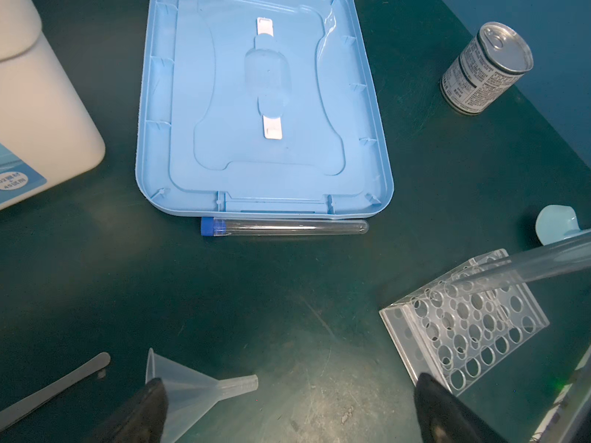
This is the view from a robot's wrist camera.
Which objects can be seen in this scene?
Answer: Blue plastic lid, capped tube, tube rack, funnel, can, white container, light blue scoop, slender stick-like utensil
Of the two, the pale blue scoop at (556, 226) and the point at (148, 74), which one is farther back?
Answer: pale blue scoop at (556, 226)
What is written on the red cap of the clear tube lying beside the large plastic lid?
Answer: The cap of that tube is blue rather than red, and no writing is discernible on it.
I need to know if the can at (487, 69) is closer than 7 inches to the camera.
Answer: nope
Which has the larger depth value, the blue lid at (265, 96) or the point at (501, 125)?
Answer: point at (501, 125)
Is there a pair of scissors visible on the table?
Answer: No, there is not.
